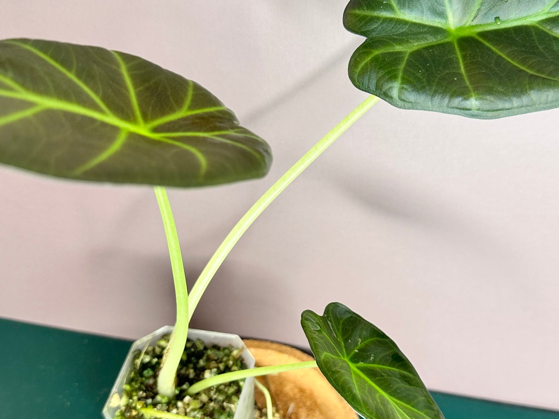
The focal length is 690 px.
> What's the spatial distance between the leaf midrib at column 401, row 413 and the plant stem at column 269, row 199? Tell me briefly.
~0.095 m
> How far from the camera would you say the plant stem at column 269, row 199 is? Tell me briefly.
It's 0.270 m away.
